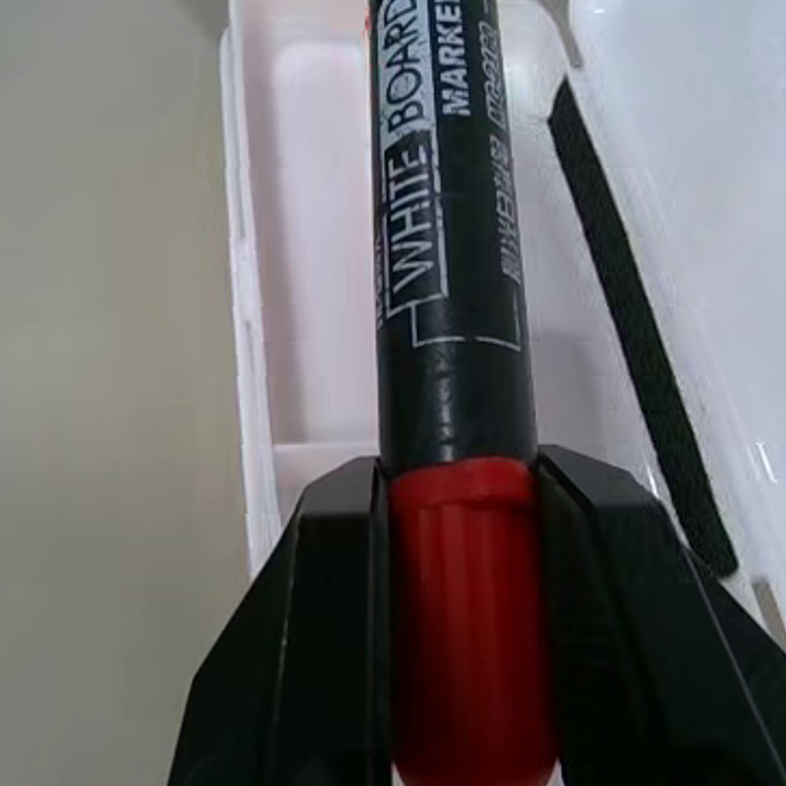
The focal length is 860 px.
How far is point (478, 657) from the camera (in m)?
0.079
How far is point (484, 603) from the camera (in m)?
0.081
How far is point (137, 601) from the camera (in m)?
0.144
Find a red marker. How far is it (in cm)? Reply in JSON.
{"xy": [458, 448], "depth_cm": 8.9}
